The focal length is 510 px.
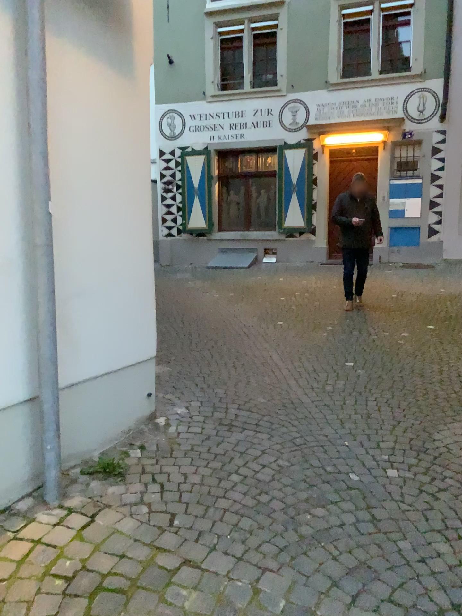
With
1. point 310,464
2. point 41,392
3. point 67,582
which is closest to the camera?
point 67,582

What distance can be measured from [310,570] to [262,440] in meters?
1.08

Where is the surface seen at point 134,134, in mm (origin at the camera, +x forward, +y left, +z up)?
(2760, 515, 900)

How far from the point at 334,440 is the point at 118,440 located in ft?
4.06

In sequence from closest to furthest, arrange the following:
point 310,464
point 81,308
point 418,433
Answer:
point 81,308 < point 310,464 < point 418,433

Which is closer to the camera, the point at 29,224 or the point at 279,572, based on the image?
the point at 279,572

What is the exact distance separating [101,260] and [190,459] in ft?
3.68

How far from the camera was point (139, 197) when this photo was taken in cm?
280

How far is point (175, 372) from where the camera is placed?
397 cm

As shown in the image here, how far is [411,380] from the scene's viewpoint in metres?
3.90

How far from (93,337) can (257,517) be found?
46.2 inches

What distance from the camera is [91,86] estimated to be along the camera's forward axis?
2.45 metres

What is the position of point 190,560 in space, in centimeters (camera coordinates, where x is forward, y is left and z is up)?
(186, 15, -94)

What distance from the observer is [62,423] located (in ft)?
7.97

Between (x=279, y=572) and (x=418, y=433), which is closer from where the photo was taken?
(x=279, y=572)

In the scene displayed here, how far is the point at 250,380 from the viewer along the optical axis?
392cm

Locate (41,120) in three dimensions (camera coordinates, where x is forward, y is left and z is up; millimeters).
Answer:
(2062, 764, 731)

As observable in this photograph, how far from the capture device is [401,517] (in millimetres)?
2229

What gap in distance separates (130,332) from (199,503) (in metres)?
1.04

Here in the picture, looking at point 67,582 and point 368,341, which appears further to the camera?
point 368,341

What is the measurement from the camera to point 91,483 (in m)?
2.31

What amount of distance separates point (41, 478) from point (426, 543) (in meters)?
1.62

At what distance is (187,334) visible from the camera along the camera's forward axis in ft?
16.4
